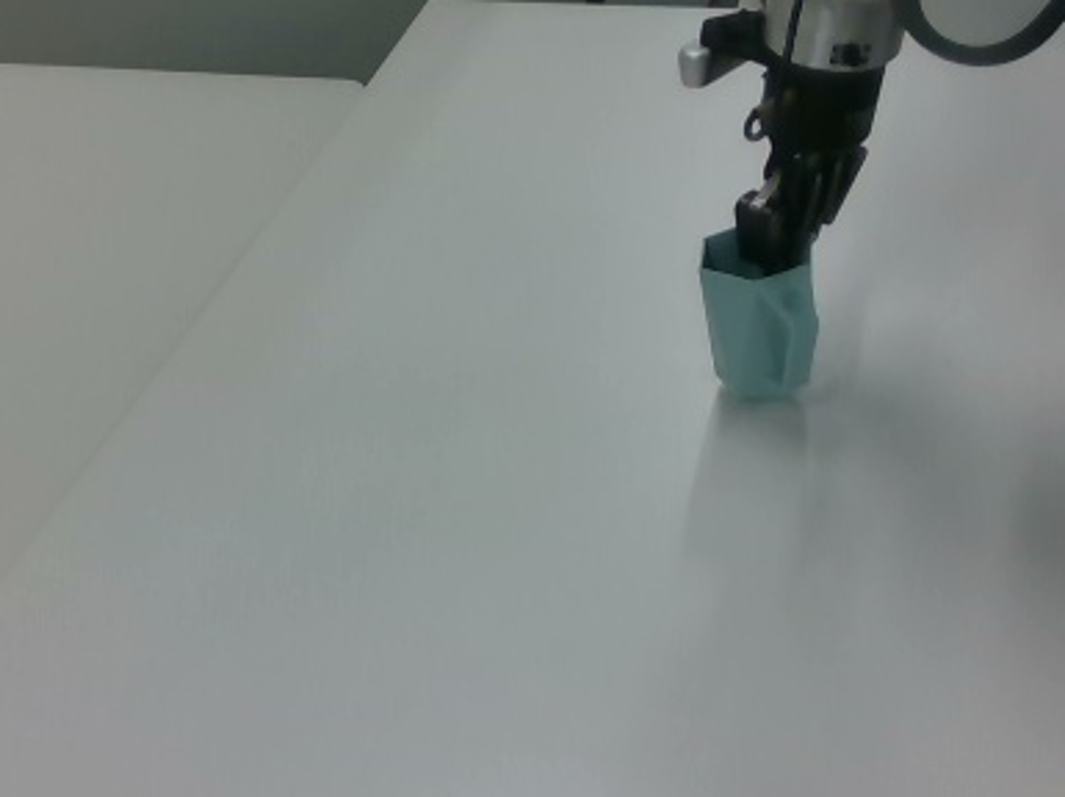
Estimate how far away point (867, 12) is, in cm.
105.1
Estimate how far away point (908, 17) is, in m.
0.966
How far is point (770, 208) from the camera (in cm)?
113.2
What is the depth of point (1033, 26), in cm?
93.4
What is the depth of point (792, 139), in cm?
112.2
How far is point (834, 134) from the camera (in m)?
1.112
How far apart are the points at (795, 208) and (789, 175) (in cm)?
4.2
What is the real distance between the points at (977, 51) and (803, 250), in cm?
27.2
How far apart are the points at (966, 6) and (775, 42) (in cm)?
17.5
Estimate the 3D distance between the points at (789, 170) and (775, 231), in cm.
4.4
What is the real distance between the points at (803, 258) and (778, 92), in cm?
14.6
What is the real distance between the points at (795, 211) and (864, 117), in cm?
8.4
